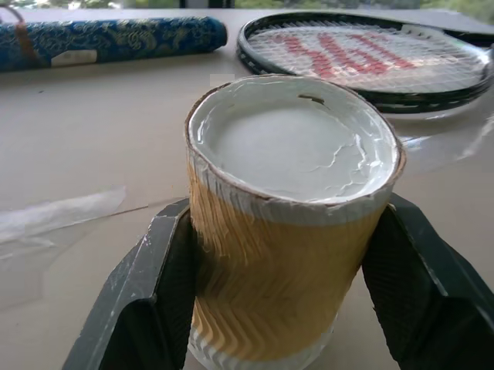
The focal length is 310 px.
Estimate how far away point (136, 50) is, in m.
0.309
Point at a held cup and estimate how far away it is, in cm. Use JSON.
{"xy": [289, 223], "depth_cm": 6.1}
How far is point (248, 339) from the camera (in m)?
0.081
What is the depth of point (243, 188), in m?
0.061
